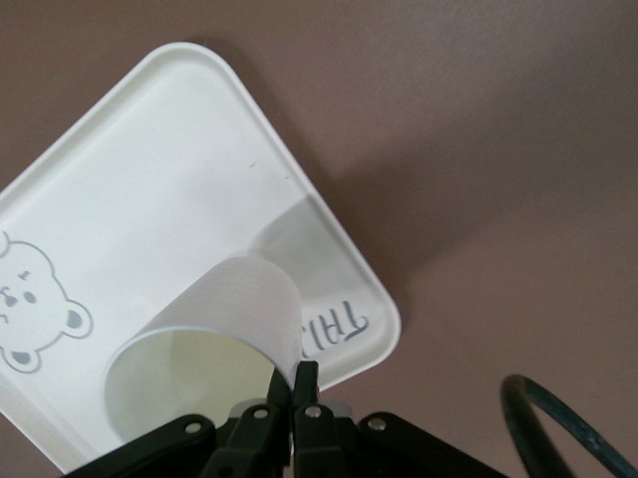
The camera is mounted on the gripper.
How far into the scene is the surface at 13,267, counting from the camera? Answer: Around 26.5 centimetres
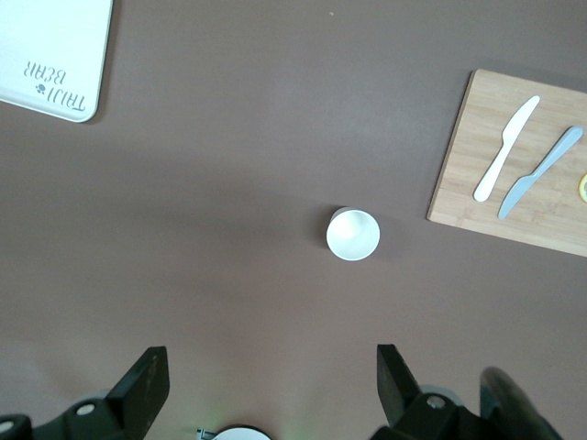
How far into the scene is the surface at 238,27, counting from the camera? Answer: Around 53.7 centimetres
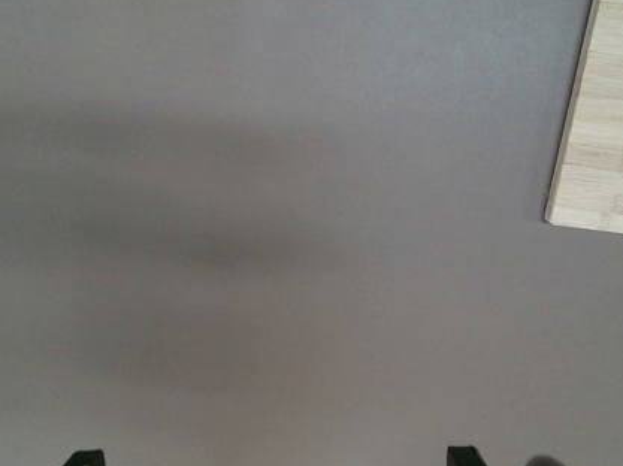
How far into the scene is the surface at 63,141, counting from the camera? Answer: Around 52.8 centimetres
